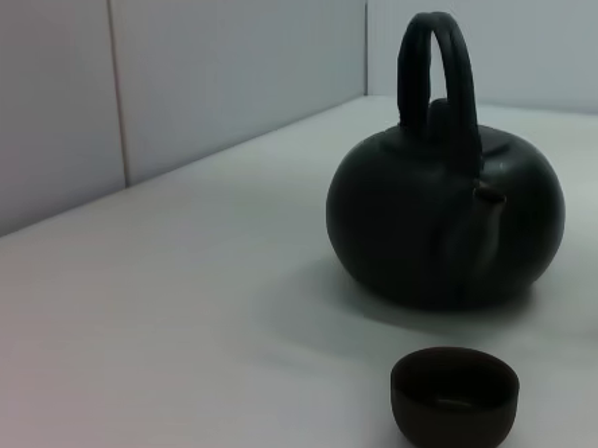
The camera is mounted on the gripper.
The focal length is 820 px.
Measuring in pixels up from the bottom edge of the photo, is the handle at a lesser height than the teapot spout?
no
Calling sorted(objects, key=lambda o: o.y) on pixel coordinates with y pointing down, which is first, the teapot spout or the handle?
the handle
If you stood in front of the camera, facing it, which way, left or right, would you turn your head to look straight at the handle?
left
